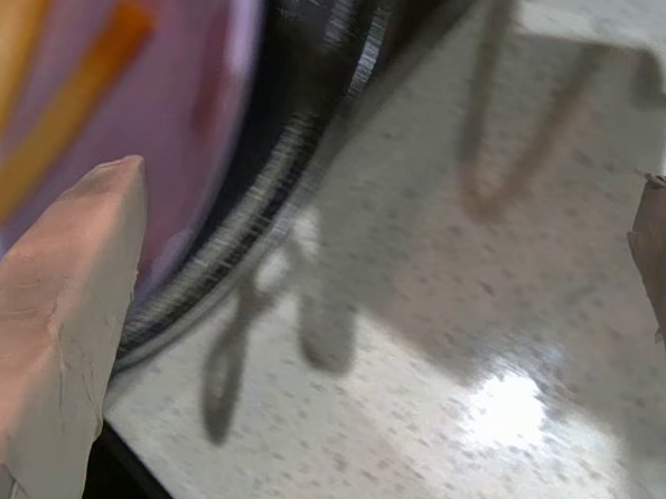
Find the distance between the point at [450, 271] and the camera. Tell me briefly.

Somewhere near 20.9 centimetres.

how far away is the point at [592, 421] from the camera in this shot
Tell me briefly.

The camera is 20.8 centimetres from the point at [592, 421].

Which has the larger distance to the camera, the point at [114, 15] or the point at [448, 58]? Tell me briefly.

The point at [448, 58] sits farther back.

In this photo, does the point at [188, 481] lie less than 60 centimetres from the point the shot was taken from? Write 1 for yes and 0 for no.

1

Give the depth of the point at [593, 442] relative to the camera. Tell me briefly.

About 20.9 centimetres from the camera.

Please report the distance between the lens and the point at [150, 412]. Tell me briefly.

Estimated at 25.8 centimetres.

